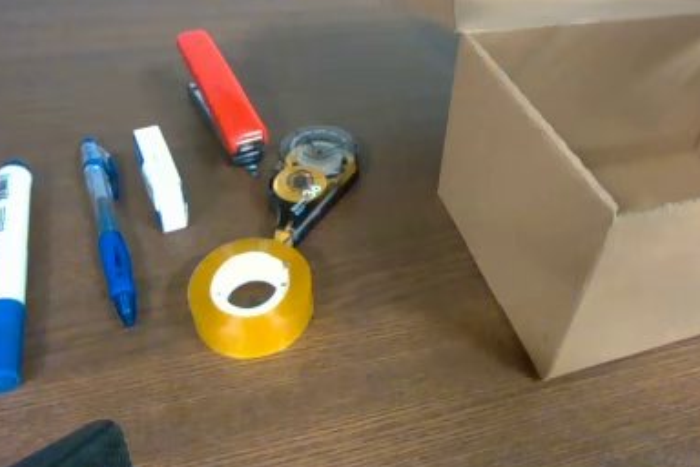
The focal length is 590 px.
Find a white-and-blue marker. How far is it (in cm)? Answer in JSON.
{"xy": [0, 327], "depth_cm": 24.2}
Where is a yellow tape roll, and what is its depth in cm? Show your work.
Location: (248, 329)
Edge pixels: (188, 298), (310, 298)
Span in pixels = 310 - 188 = 122 px
Actual span ≈ 5.2 cm
Distance = focal length · actual span / span in pixels = 590 · 5.2 / 122 = 25.1 cm
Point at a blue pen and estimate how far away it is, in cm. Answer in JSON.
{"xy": [102, 183], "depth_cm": 31.3}
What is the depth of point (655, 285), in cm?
23.5
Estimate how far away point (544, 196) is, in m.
0.230
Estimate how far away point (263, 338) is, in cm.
25.4
